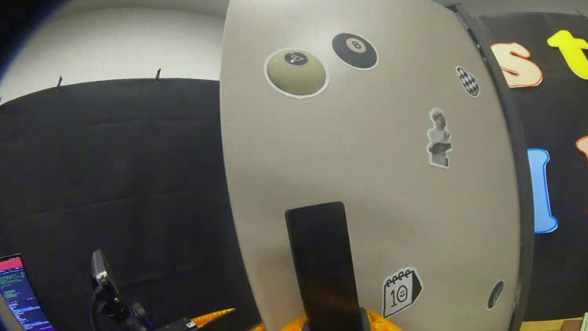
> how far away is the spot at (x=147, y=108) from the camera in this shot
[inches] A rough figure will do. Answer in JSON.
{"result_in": 39}
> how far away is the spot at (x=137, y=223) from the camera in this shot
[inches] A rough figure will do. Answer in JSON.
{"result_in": 34}
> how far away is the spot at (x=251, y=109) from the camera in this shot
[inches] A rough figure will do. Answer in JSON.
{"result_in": 5}
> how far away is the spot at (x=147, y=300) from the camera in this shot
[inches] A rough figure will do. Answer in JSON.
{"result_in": 29}
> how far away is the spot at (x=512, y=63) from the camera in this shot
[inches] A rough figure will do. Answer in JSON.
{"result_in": 21}
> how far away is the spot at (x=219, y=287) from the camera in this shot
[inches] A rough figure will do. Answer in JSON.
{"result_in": 36}
